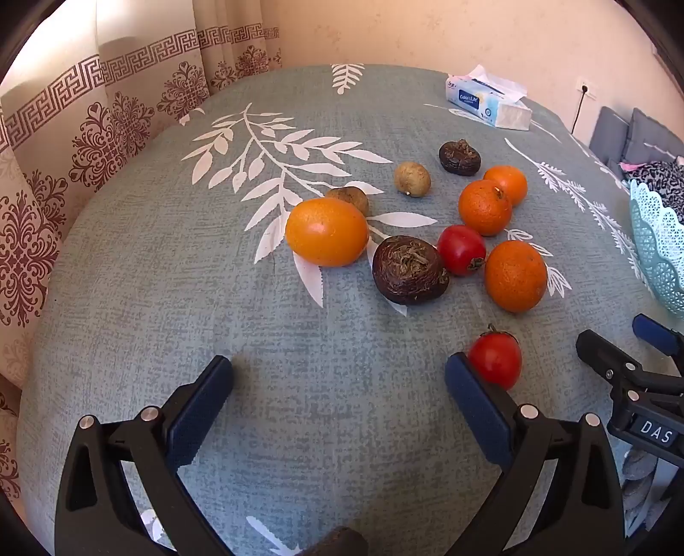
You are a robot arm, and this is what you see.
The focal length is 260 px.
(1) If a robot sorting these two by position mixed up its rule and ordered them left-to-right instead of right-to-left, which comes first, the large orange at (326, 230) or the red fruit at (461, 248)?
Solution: the large orange
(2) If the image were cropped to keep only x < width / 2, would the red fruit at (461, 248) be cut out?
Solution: yes
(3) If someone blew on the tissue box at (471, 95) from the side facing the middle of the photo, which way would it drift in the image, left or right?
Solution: right
